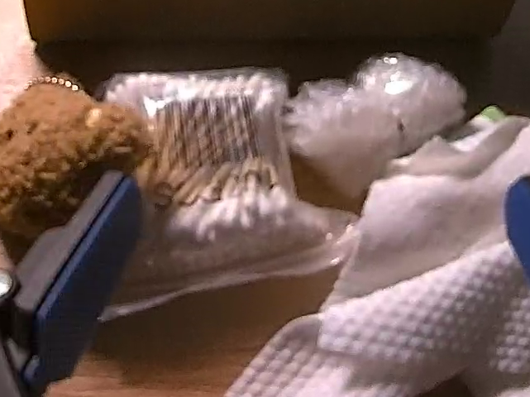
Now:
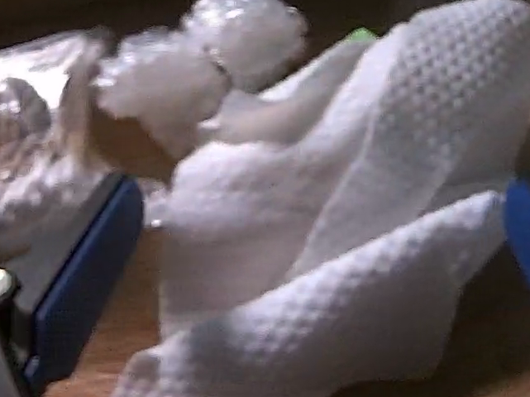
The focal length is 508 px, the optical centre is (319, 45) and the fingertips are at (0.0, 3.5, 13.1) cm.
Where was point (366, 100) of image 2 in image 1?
[526, 166]
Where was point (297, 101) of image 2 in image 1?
[475, 155]
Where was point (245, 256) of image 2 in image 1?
[414, 259]
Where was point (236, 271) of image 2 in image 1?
[403, 269]
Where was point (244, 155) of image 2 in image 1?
[430, 185]
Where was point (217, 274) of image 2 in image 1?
[388, 270]
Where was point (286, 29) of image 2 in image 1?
[454, 100]
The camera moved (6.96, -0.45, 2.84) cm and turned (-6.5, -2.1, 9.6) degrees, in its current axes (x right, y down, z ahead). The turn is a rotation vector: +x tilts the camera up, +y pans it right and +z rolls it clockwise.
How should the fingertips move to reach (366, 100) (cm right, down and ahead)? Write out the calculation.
Same point in image 1: (526, 166)
Lens distortion: too large to triangulate
Depth ≈ 13.6 cm
Right of the camera = (x − centre x) × depth / focal length = (366 − 319) × 13.6 / 508 = 1.3 cm
Down from the camera = (y − centre y) × depth / focal length = (100 − 45) × 13.6 / 508 = 1.5 cm
Offset = (right, down, depth) − fingertips = (1.3, 1.5, 13.6) − (0.0, 3.5, 13.1) = (1.3, -2.0, 0.5) cm
Would the fingertips close on that exact spot? maybe
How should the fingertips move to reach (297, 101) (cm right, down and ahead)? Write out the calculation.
Same point in image 1: (475, 155)
Lens distortion: small
Without the rotation = (475, 155) rotated by (6.5, 2.1, -9.6) degrees = (504, 68)
Parallax in x = 504 − 297 = 207 px
Pixels from centre = 504 − 319 = 185 px
Depth = (focal length × move right − pixels from centre × move ahead) / parallax = (508 × 6.96 − 185 × 2.84) / 207 = (3535.68 − 525.4) / 207 = 3010.28 / 207 = 14.5 cm
Right of the camera = (x − centre x) × depth / focal length = (297 − 319) × 14.5 / 508 = -0.6 cm
Down from the camera = (y − centre y) × depth / focal length = (101 − 45) × 14.5 / 508 = 1.6 cm
Offset = (right, down, depth) − fingertips = (-0.6, 1.6, 14.5) − (0.0, 3.5, 13.1) = (-0.6, -1.9, 1.4) cm
Would the fingertips close on that exact spot? no
